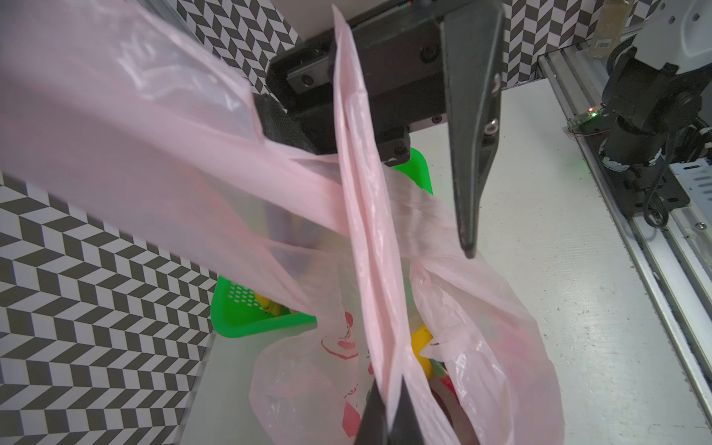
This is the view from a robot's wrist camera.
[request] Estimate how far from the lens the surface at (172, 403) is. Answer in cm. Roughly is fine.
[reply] 44cm
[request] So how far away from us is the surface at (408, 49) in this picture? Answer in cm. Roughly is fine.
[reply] 10cm
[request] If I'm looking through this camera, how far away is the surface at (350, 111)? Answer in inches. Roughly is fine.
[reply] 3in
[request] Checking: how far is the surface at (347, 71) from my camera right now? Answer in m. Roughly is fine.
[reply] 0.08m
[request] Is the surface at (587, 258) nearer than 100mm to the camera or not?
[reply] no
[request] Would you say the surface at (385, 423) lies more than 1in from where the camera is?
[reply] yes
